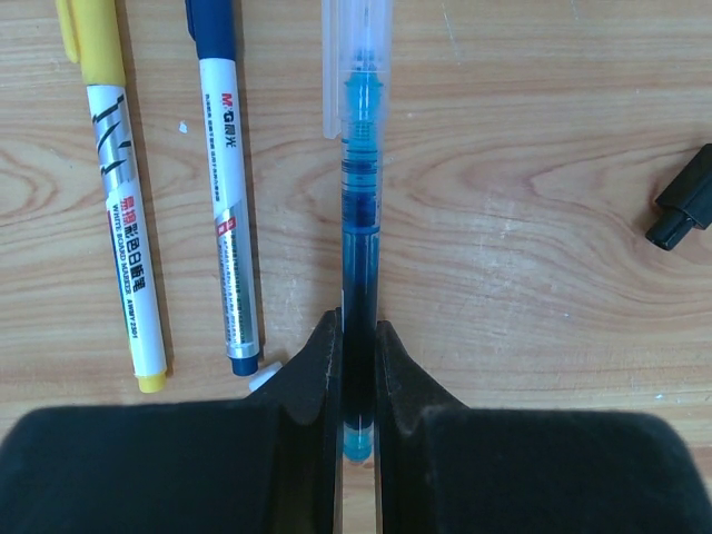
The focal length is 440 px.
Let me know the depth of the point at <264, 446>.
Roughly 1.4in
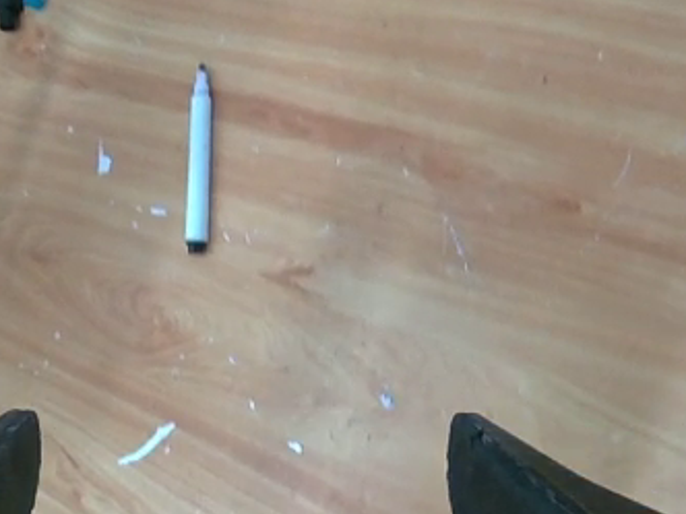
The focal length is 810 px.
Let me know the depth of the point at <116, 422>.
Roughly 14.0in
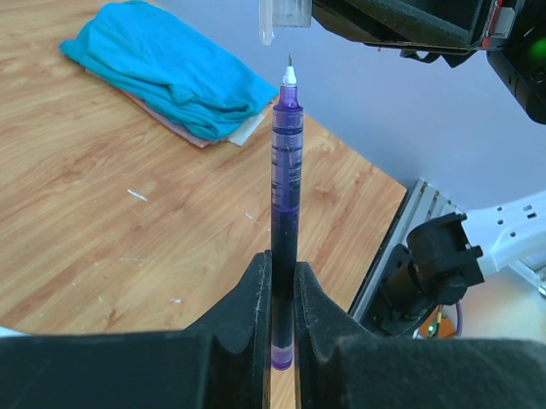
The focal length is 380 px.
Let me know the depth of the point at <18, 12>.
Roughly 23.3in
